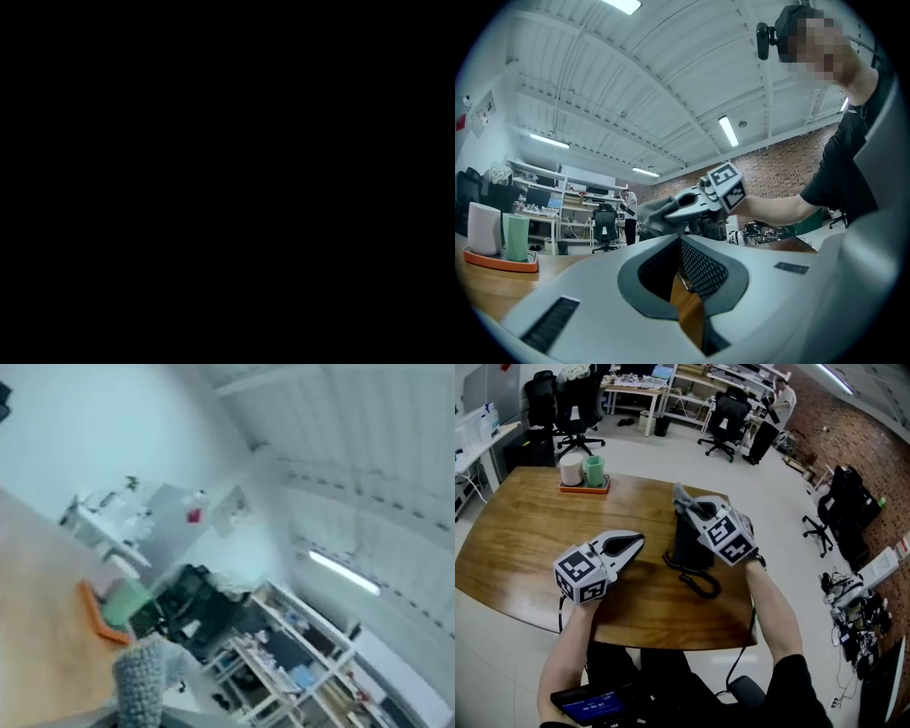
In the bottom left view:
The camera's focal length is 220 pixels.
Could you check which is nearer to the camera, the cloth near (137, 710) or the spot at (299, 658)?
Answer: the cloth near (137, 710)
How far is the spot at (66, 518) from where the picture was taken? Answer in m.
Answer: 1.925 m
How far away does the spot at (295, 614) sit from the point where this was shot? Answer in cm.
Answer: 382.5 cm
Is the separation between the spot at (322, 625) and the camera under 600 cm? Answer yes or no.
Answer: yes
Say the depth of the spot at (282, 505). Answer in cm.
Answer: 388.4 cm
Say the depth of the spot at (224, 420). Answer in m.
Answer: 2.752 m
